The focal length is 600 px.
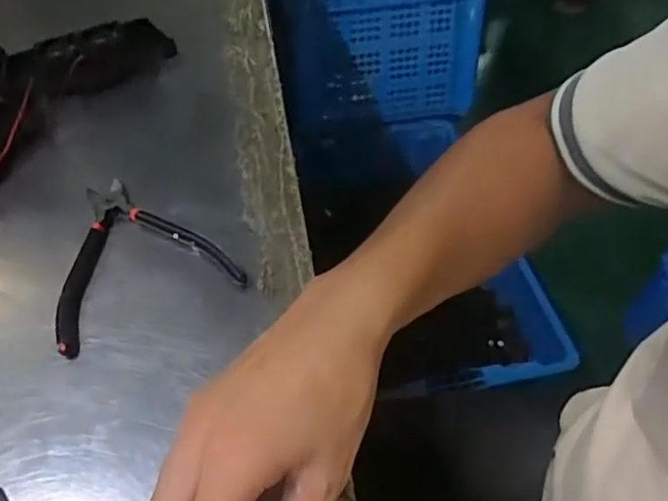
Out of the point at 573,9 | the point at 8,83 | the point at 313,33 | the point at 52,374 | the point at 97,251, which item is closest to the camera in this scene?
the point at 52,374

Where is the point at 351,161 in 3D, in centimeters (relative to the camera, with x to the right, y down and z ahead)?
(3.2, -18.5, 128.4)

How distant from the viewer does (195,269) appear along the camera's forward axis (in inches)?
16.07

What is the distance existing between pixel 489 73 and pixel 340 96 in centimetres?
100.5

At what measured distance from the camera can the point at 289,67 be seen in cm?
118.3

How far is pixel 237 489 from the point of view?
0.744 feet

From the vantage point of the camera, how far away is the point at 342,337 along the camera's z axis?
260 mm

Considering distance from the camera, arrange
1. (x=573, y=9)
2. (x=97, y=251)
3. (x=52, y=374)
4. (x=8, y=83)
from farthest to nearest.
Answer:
(x=573, y=9), (x=8, y=83), (x=97, y=251), (x=52, y=374)

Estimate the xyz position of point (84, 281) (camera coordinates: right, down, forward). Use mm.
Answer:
(-175, 21, 403)

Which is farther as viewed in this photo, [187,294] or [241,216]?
[241,216]

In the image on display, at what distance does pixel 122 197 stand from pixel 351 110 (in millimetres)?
843

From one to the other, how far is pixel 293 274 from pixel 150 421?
0.449 feet

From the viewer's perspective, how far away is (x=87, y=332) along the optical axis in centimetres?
37.7

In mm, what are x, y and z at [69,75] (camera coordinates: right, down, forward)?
(-240, -158, 535)

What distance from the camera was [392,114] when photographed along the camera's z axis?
1236mm

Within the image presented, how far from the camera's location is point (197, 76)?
21.16 inches

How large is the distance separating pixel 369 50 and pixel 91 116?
76.2 centimetres

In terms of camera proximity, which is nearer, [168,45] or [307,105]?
[168,45]

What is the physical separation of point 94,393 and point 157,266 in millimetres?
101

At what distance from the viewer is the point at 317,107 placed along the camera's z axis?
122.0cm

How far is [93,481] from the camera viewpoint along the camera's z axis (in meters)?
0.323

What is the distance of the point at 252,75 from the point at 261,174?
0.127 meters

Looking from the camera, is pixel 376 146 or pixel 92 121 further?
pixel 376 146
